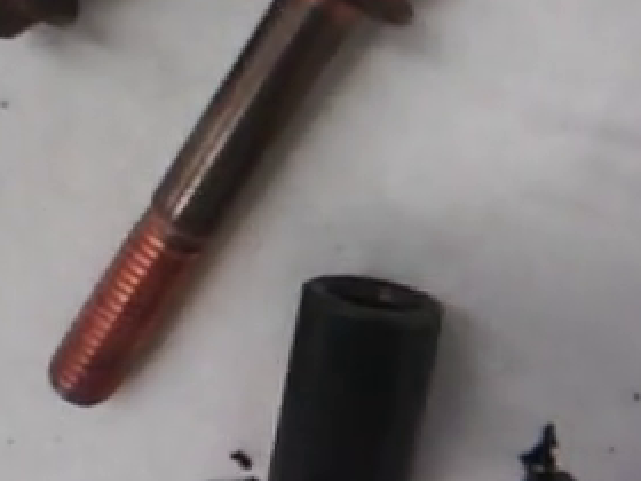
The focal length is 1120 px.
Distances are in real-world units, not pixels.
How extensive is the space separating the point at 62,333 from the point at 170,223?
0.03 meters

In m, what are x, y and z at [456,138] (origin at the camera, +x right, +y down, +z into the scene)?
(0.018, -0.014, 0.149)

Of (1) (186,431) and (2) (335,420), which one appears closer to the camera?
(2) (335,420)

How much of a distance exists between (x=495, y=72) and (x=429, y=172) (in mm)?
16

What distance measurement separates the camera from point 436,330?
0.14m

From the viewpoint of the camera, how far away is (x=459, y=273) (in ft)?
0.50

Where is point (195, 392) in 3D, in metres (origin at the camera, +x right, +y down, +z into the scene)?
(-0.018, 0.022, 0.162)

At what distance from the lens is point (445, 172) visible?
0.493ft

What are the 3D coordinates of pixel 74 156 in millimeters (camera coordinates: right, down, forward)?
(-34, -12, 160)

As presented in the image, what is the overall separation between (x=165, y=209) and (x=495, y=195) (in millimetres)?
44

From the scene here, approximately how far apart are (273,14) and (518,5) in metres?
0.03

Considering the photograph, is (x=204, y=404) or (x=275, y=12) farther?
(x=204, y=404)

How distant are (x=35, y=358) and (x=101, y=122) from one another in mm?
36

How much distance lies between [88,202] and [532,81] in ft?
0.21

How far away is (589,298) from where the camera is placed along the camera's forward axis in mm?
149

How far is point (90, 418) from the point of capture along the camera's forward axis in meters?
0.17

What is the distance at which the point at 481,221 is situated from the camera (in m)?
0.15

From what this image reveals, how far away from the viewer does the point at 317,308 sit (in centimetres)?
14.0

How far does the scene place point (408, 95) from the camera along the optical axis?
0.15m

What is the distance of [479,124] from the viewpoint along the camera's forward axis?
148 mm
